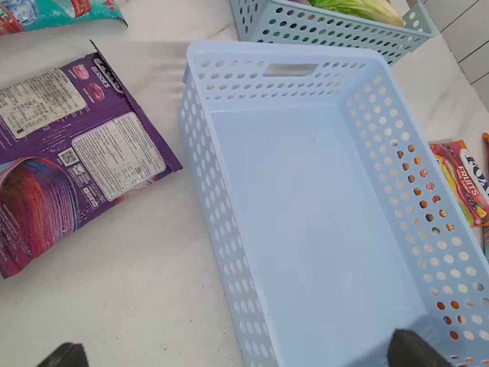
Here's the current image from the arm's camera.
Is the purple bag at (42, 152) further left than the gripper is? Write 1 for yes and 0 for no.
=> 1
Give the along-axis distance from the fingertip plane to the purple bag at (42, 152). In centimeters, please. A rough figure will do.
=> Around 16 cm.
